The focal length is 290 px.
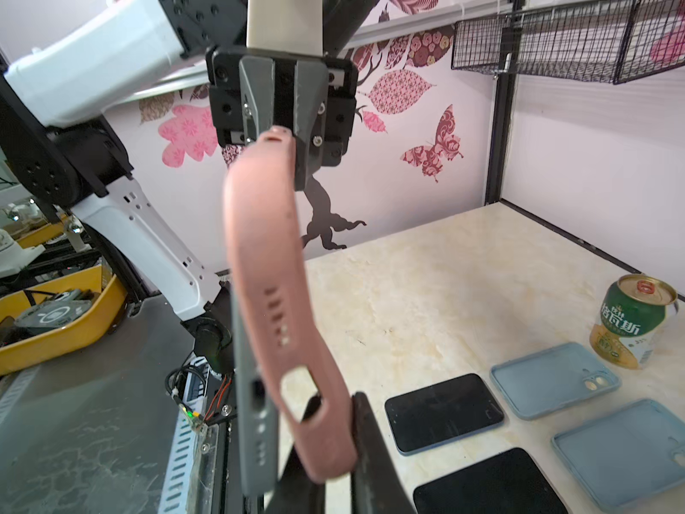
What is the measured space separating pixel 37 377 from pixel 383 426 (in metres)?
0.691

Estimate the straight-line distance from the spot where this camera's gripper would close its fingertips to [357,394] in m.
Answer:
0.010

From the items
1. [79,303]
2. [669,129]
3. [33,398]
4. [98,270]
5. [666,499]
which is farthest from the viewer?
[98,270]

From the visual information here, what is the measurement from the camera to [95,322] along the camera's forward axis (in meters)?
0.616

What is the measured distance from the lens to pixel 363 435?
74 mm

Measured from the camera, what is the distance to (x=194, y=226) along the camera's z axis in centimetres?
71.6

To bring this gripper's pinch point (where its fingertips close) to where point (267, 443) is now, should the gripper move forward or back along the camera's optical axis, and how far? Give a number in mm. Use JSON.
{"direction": "back", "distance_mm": 27}

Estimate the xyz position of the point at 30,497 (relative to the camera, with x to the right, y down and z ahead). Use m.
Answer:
(-0.431, 0.312, 0.403)

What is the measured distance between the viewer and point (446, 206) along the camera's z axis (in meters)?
0.878

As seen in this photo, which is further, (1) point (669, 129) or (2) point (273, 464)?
(1) point (669, 129)

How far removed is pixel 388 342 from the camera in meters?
0.517

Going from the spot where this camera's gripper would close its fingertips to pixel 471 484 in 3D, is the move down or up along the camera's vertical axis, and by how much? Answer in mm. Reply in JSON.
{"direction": "down", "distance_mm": 194}

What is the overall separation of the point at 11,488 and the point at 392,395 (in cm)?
56.2

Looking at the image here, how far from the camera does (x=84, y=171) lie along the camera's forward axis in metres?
0.307

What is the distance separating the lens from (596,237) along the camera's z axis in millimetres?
638

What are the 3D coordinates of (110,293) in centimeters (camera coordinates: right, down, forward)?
(-54.4, 8.0, 66.9)

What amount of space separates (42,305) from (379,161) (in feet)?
2.989

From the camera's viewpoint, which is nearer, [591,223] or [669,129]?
[669,129]

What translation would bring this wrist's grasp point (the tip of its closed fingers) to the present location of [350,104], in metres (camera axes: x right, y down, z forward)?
(0.009, -0.151, 0.109)

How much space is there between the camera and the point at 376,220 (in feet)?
2.759

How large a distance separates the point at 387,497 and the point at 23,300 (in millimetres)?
1084

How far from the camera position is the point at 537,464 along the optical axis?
0.350 meters

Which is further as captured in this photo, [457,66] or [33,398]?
[457,66]

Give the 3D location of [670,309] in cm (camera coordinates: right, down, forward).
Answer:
(39.3, 5.9, 35.5)

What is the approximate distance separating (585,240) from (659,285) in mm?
326

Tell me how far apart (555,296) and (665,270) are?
0.677 feet

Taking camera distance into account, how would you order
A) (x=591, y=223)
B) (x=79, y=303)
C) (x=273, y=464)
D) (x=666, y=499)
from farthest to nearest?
(x=79, y=303) > (x=591, y=223) > (x=666, y=499) > (x=273, y=464)
